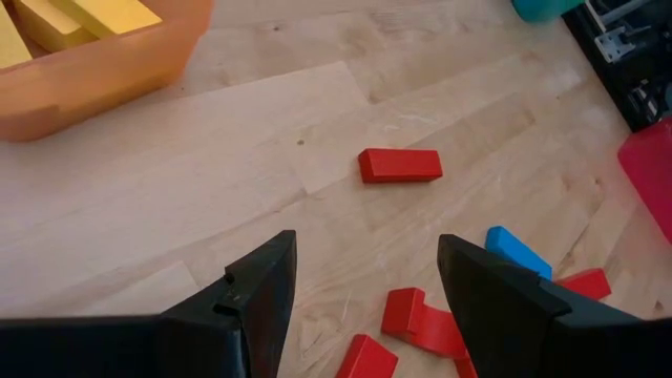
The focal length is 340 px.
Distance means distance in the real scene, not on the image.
the point at (364, 261) → the point at (450, 349) length: 9 centimetres
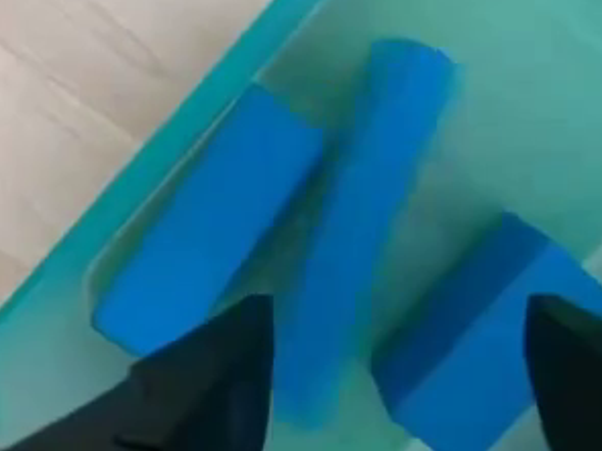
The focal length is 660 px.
the point at (343, 258) → the point at (396, 437) length: 8 centimetres
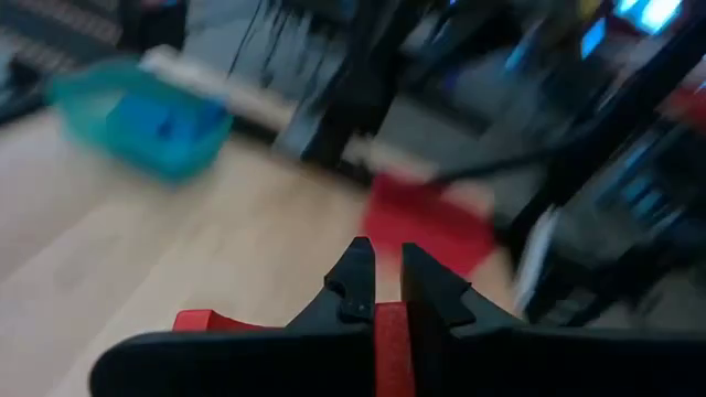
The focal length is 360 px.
the point at (143, 100) → the point at (206, 171) length: 12 centimetres
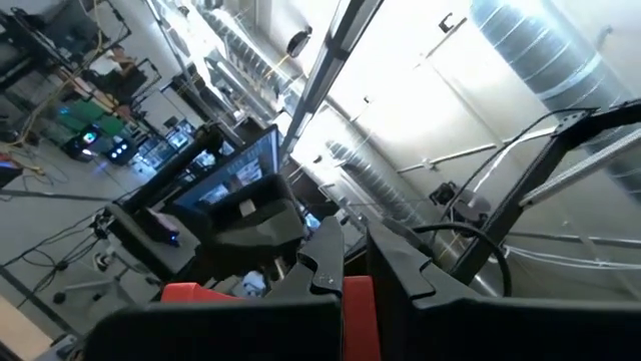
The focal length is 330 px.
the point at (530, 262) → the point at (506, 176) length: 120 centimetres
